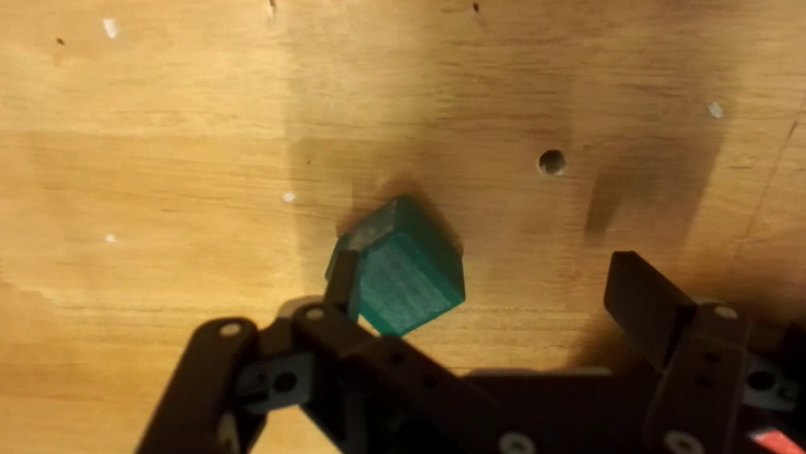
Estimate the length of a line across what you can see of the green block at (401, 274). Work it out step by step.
Actual size ≈ 4.7 cm
Edge pixels: (359, 222), (435, 316)
Size in pixels = √((435 - 359)² + (316 - 222)²) = 121 px
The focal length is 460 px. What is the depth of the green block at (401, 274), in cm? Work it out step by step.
Depth = focal length × actual size / size in pixels = 460 × 4.7 / 121 = 17.9 cm
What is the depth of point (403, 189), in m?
0.179
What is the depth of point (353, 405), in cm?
9.5
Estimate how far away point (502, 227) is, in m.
0.186
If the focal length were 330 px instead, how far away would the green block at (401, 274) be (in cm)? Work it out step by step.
Depth = focal length × actual size / size in pixels = 330 × 4.7 / 121 = 12.8 cm
